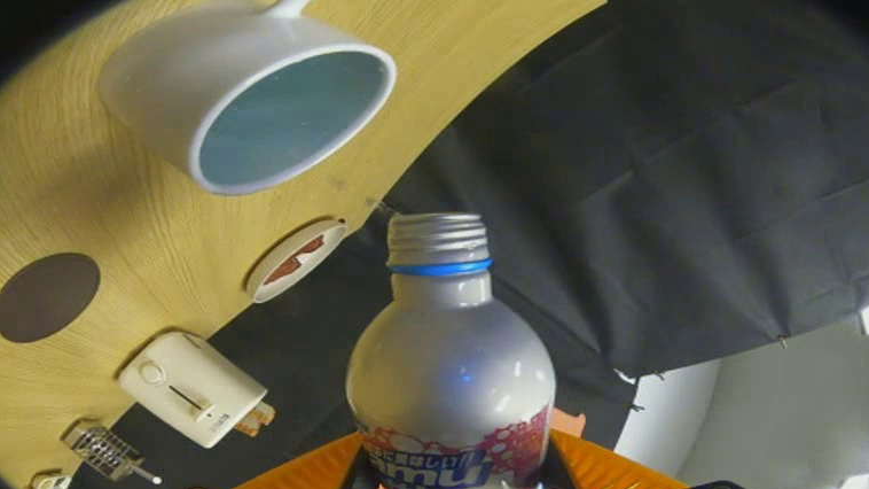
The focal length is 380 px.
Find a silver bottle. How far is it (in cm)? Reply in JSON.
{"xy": [451, 378], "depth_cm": 9.4}
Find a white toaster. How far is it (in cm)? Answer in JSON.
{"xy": [193, 388], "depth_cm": 38.7}
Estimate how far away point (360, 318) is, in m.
0.87
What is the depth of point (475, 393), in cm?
9.3
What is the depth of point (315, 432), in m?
0.72
